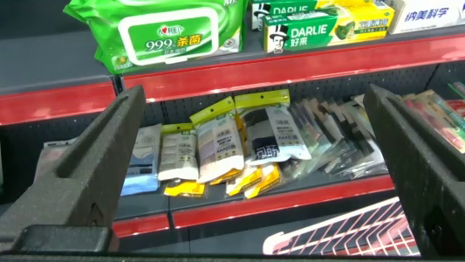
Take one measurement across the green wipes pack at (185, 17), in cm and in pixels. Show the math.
Actual size ~ 19.0 cm
Opposite edges: (91, 31), (246, 8)
Apparent size = sqrt((246 - 91)**2 + (31 - 8)**2) = 157 px
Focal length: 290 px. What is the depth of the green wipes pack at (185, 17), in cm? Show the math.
Distance from the camera = focal length * actual size / apparent size = 290 * 19.0 / 157 = 35.1 cm
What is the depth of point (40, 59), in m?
0.42
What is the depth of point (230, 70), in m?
0.42
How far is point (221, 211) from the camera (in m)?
0.86
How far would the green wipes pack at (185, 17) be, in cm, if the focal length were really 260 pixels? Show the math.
Distance from the camera = focal length * actual size / apparent size = 260 * 19.0 / 157 = 31.5 cm
